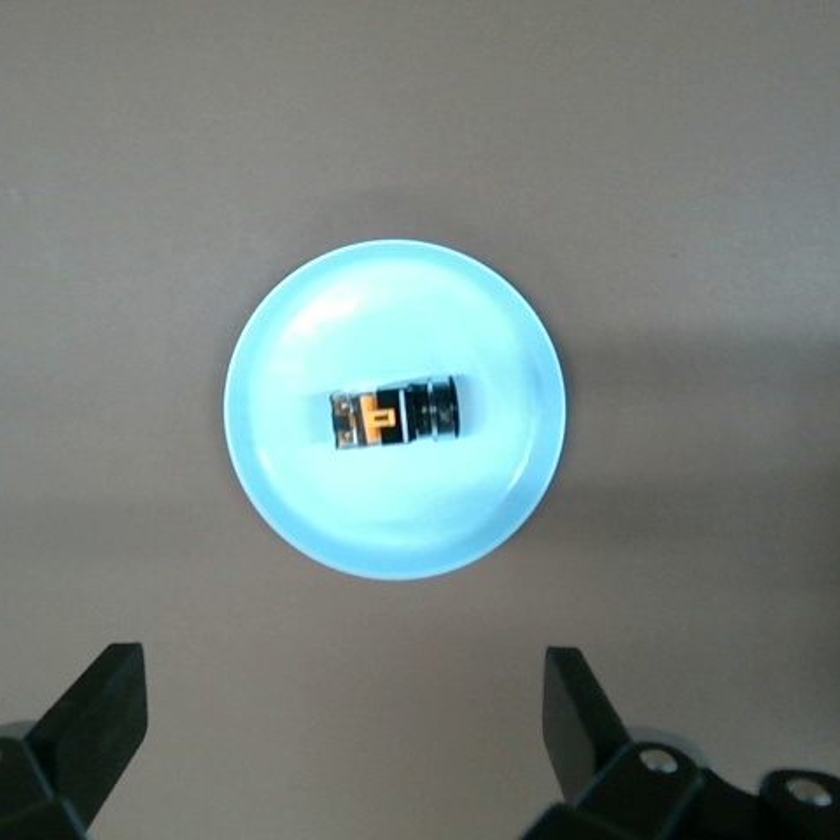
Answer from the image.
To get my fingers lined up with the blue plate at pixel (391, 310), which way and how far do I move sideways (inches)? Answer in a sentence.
That's 0.5 inches to the right.
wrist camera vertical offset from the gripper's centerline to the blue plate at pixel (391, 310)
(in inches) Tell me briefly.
Looks like 4.2 inches up.
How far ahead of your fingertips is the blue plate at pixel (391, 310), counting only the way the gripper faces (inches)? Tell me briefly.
About 8.6 inches.
